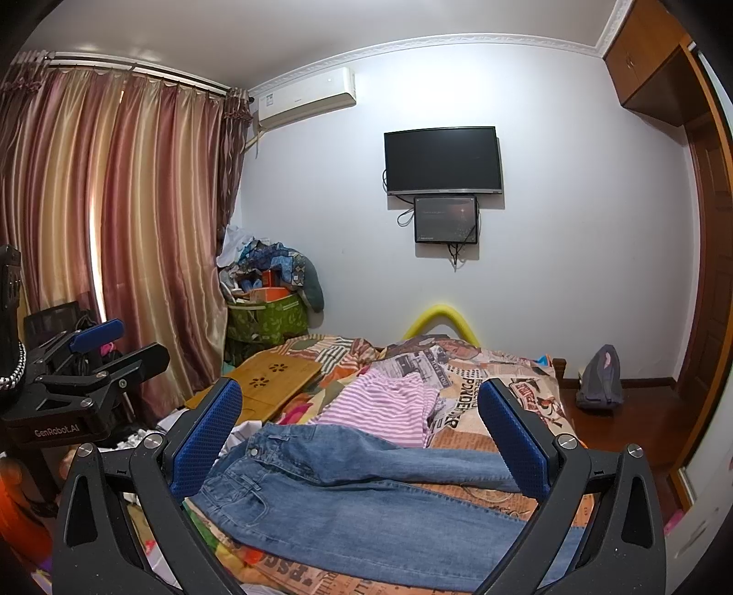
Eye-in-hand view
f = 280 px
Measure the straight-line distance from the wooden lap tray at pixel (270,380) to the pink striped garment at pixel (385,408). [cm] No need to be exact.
About 55cm, straight-line.
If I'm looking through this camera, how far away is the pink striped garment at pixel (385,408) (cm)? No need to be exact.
Roughly 67cm from the viewpoint.
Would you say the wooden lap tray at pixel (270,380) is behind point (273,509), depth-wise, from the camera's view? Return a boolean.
True
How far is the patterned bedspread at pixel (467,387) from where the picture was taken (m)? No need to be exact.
Approximately 0.84m.
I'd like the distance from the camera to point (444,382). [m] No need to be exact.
0.88m or so.
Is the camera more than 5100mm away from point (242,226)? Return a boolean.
False
